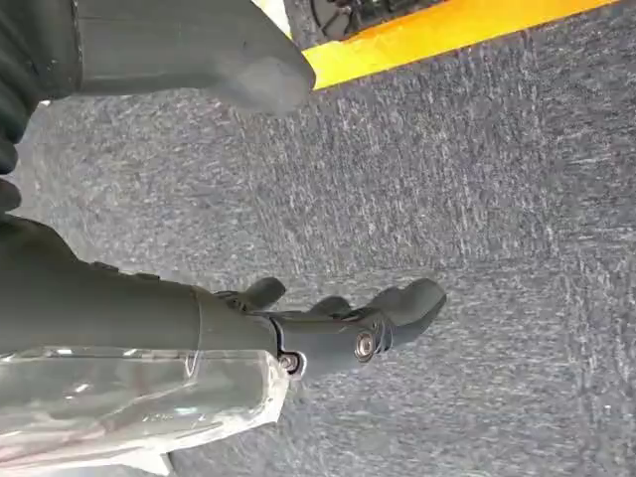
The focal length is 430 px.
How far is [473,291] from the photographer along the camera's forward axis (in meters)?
0.67

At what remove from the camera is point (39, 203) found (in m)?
1.13

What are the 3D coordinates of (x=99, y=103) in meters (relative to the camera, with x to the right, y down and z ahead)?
(-0.462, -0.286, 0.917)

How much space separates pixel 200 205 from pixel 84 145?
34.2cm

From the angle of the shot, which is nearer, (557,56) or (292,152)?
(557,56)

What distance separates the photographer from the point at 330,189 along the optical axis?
722 millimetres

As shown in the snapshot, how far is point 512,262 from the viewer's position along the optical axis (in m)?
0.62

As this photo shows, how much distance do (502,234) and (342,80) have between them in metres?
0.33

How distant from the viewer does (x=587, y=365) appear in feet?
2.04

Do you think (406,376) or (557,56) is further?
(406,376)

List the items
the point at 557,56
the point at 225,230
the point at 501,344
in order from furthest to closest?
the point at 225,230 → the point at 501,344 → the point at 557,56

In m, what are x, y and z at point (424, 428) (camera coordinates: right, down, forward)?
(0.199, 0.355, 0.792)

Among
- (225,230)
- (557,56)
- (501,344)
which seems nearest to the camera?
(557,56)

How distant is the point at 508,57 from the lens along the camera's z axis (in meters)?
0.54

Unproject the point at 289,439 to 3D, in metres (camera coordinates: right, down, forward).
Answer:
(-0.064, 0.456, 0.969)

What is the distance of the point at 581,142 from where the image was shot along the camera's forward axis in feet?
1.76

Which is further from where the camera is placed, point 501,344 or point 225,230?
point 225,230

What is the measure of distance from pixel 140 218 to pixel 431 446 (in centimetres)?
76.8

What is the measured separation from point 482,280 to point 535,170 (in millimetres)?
181

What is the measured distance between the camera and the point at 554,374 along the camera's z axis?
0.65 m

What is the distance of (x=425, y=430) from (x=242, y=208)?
0.54 metres

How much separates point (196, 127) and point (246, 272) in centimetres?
29.5

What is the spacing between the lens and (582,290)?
593mm
